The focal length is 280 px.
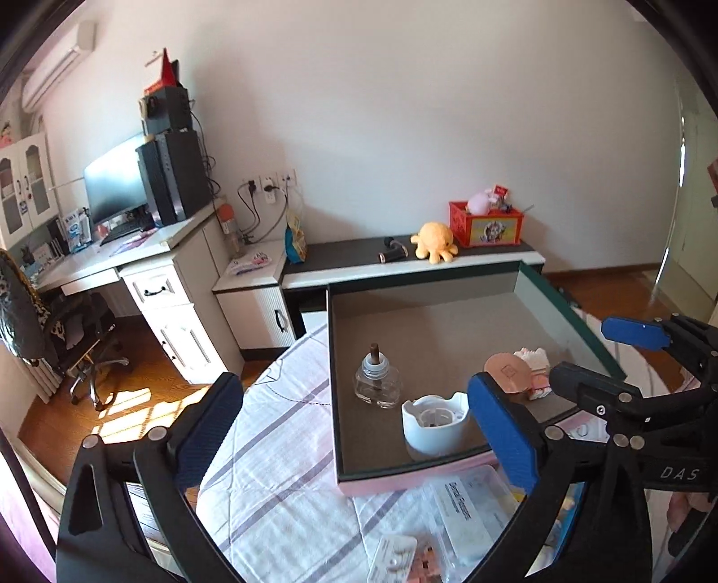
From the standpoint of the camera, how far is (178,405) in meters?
1.058

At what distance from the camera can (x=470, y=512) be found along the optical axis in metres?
0.130

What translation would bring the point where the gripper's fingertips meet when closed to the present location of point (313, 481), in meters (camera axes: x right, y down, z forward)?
(-0.033, 0.122, 0.062)

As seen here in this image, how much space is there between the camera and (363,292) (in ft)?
1.139

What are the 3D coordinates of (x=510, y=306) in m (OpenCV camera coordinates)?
(0.223, 0.016, 0.346)

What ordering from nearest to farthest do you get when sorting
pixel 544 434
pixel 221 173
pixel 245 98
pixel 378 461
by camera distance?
pixel 544 434, pixel 378 461, pixel 245 98, pixel 221 173

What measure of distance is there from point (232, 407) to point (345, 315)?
0.268 meters

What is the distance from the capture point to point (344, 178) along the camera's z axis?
47.13 inches

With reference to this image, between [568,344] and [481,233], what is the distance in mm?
1008

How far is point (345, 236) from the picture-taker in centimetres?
135.6

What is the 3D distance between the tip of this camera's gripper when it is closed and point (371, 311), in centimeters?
23.3

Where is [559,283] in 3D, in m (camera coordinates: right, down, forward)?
(1.431, -0.082, 1.524)

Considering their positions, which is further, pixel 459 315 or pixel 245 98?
pixel 245 98

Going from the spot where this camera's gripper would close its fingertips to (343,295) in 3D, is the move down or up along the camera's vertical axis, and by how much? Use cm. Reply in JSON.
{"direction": "up", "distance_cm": 3.5}

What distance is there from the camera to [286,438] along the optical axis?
0.751 ft

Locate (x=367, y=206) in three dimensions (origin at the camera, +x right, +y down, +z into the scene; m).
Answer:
(0.070, -0.426, 1.276)

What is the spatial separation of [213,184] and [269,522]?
137.3cm

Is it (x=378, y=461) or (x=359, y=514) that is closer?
(x=359, y=514)

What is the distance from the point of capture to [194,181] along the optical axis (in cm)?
96.4

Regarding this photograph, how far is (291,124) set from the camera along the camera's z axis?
3.407 feet

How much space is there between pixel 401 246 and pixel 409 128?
0.559 meters

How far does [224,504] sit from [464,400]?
0.733ft

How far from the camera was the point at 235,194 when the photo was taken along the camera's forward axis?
118.2 cm

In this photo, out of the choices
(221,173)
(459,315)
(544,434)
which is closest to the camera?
(544,434)

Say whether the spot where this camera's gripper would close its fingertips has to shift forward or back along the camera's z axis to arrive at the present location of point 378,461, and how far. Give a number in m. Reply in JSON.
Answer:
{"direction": "forward", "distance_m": 0.071}

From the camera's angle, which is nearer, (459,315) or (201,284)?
(459,315)

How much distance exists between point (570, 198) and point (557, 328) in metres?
1.592
